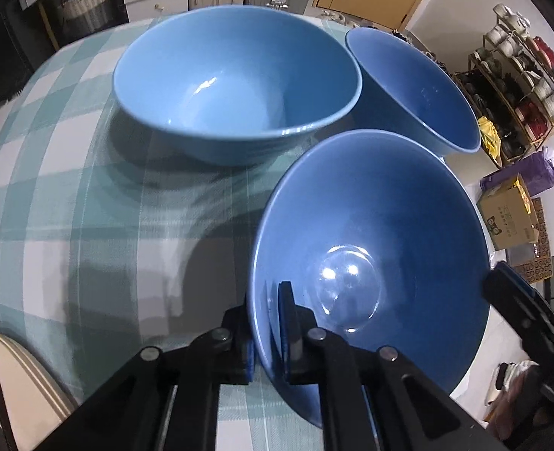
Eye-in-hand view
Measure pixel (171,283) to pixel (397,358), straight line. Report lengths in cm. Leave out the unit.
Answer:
15.3
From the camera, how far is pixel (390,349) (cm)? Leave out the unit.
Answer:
6.6
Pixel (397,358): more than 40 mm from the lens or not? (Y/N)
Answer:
Y.
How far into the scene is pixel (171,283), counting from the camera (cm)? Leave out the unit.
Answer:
15.7
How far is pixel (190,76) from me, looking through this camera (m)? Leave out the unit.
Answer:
0.173
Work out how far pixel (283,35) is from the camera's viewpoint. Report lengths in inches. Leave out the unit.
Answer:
6.3
